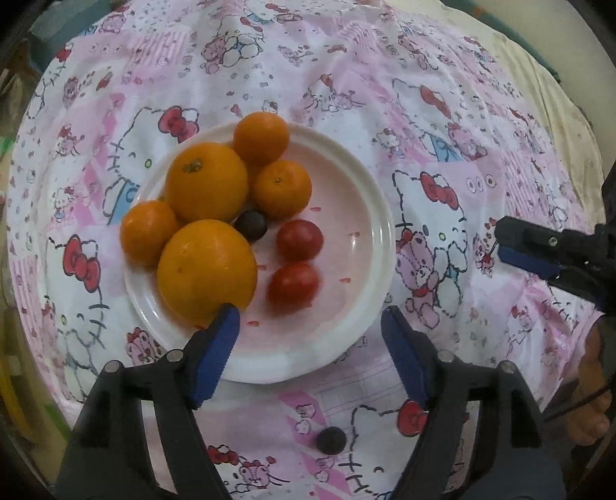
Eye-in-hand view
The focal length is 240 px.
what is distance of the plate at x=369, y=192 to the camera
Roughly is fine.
~18 cm
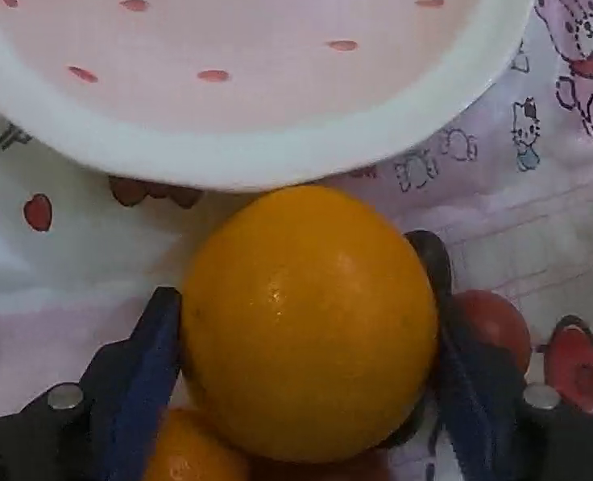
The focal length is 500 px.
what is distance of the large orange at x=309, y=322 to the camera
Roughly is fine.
~9 cm
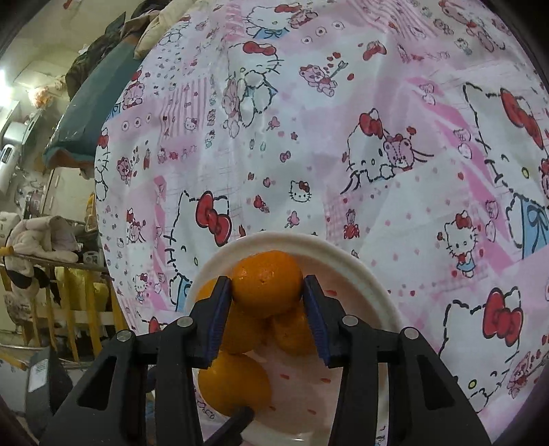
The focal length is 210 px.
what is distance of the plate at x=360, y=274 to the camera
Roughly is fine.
~11 cm
